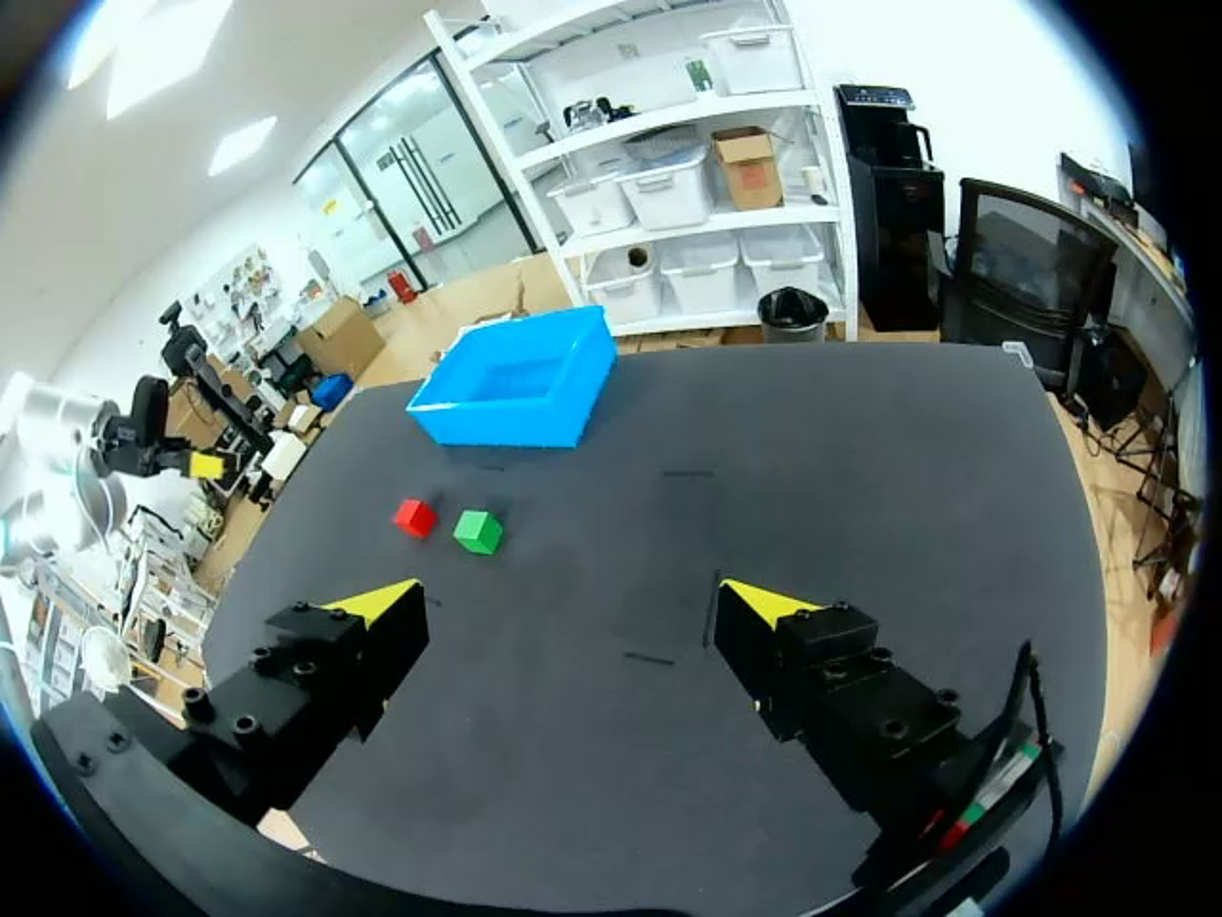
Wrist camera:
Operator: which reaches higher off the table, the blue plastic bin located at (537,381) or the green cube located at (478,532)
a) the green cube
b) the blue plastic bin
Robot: b) the blue plastic bin
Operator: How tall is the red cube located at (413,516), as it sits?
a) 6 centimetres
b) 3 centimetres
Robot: b) 3 centimetres
